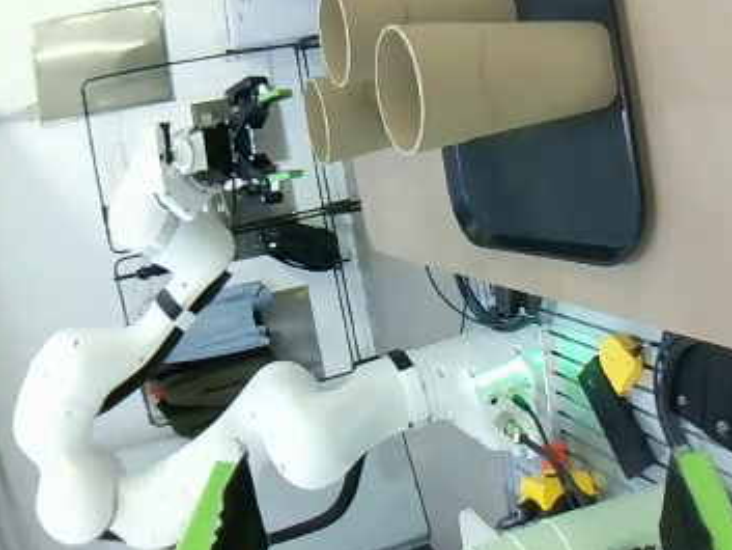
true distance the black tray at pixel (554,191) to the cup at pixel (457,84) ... 213mm
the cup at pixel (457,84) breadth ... 70mm
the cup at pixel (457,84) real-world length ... 167mm
